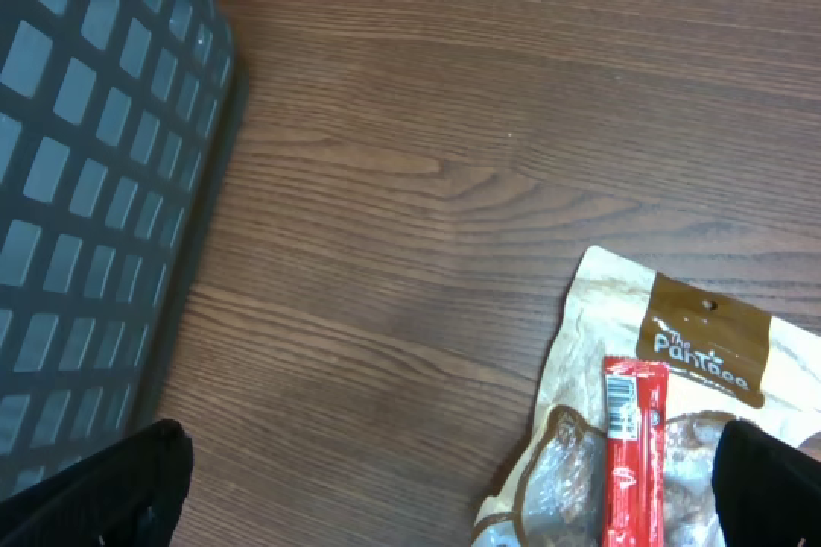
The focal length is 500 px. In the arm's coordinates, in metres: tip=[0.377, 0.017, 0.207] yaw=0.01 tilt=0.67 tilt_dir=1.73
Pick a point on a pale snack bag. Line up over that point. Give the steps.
Pale snack bag: pixel (756, 371)
Where the gripper would land: (483, 402)
Error right in the picture ≈ 0.150 m
Error up in the picture ≈ 0.018 m
Picture right, in the arm's axes = (cos(yaw), sin(yaw)) = (cos(0.01), sin(0.01)) = (1.000, 0.010)
Picture up, in the arm's axes = (-sin(yaw), cos(yaw)) = (-0.010, 1.000)
Move = error right × picture right + error up × picture up = 0.150 × (1.000, 0.010) + 0.018 × (-0.010, 1.000) = (0.150, 0.019) m
Target = tip + move = (0.377, 0.017) + (0.150, 0.019) = (0.527, 0.036) m
Distance to move = √(0.150² + 0.019²) = 0.151 m
Lined up before the move (within 0.02 m)? 0.151 ≥ 0.02, so no
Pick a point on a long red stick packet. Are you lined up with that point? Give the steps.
Long red stick packet: pixel (634, 377)
Where the gripper would land: (483, 402)
Error right in the picture ≈ 0.082 m
Error up in the picture ≈ 0.015 m
Picture right, in the arm's axes = (cos(yaw), sin(yaw)) = (cos(0.01), sin(0.01)) = (1.000, 0.010)
Picture up, in the arm's axes = (-sin(yaw), cos(yaw)) = (-0.010, 1.000)
Move = error right × picture right + error up × picture up = 0.082 × (1.000, 0.010) + 0.015 × (-0.010, 1.000) = (0.082, 0.016) m
Target = tip + move = (0.377, 0.017) + (0.082, 0.016) = (0.459, 0.033) m
Distance to move = √(0.082² + 0.016²) = 0.084 m
Lined up (within 0.02 m)? 0.084 ≥ 0.02, so no
